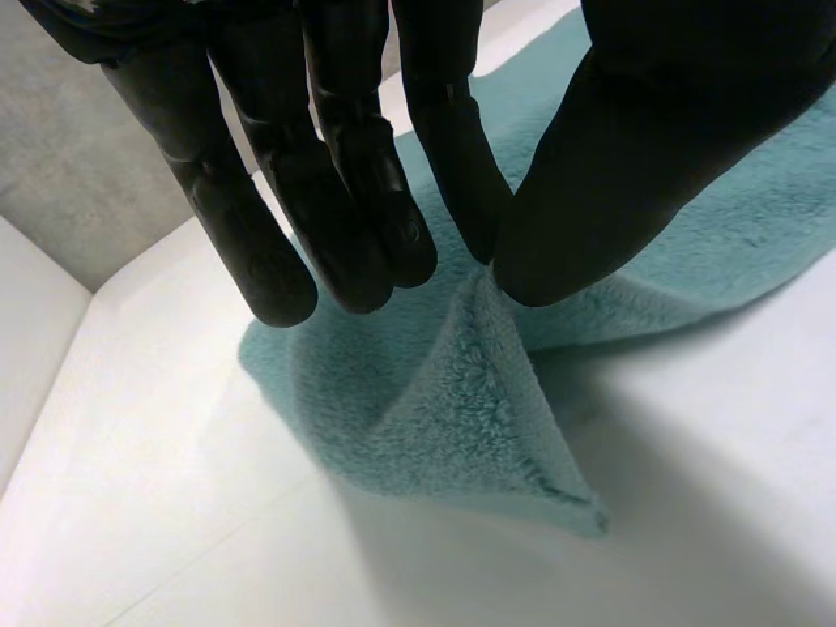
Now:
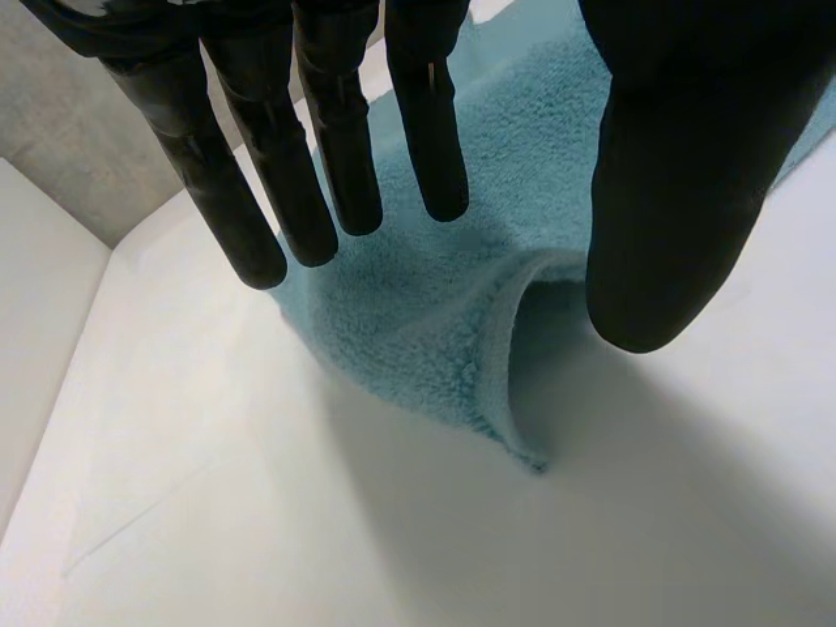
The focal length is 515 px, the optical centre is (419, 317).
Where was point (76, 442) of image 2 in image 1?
[29, 525]
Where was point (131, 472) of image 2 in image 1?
[84, 574]
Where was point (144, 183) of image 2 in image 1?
[130, 226]
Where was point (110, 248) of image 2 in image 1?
[91, 293]
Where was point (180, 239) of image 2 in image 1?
[163, 289]
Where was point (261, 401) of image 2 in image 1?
[236, 499]
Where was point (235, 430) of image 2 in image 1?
[205, 534]
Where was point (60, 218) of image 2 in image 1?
[39, 262]
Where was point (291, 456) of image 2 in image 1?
[267, 579]
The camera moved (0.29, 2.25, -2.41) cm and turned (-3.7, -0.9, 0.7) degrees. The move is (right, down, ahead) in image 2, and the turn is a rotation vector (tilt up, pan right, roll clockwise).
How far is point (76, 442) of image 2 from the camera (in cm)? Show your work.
In image 1: (29, 525)
Lens distortion: small
Without the rotation = (29, 525) rotated by (3.7, 0.9, -0.7) degrees = (53, 490)
Disparity in y = 490 - 442 = 48 px
Pixels from centre = 490 - 317 = 173 px
Depth = (focal length * move down - pixels from centre * move ahead) / disparity = (515 * 2.25 - 173 * (-2.41)) / 48 = (1158.75 - (-416.93)) / 48 = 1575.68 / 48 = 32.8 cm
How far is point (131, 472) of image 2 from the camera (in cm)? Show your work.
In image 1: (84, 574)
Lens distortion: small
Without the rotation = (84, 574) rotated by (3.7, 0.9, -0.7) degrees = (108, 535)
Disparity in y = 535 - 472 = 63 px
Pixels from centre = 535 - 317 = 218 px
Depth = (focal length * move down - pixels from centre * move ahead) / disparity = (515 * 2.25 - 218 * (-2.41)) / 63 = (1158.75 - (-525.38)) / 63 = 1684.13 / 63 = 26.7 cm
